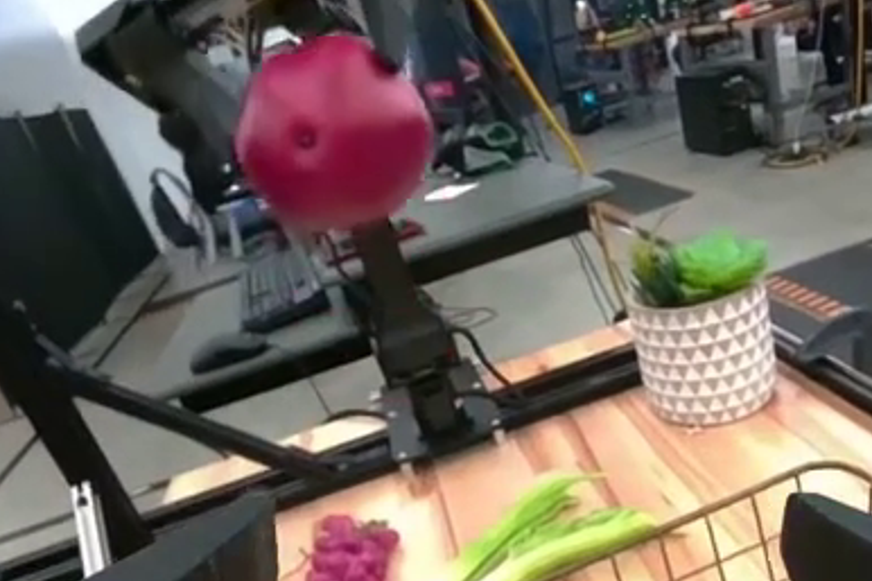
(1) how far forward must the claw go to be level with the dark red apple at column 335, row 129
(Unit: cm) Return JSON.
Solution: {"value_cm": 21.4}
(2) The dark red apple at column 335, row 129 is the target. How far do I shift sideways and vertically to align? (Unit: cm) Return JSON. Positive means left and up.
Solution: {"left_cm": 6.6, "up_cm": 5.2}
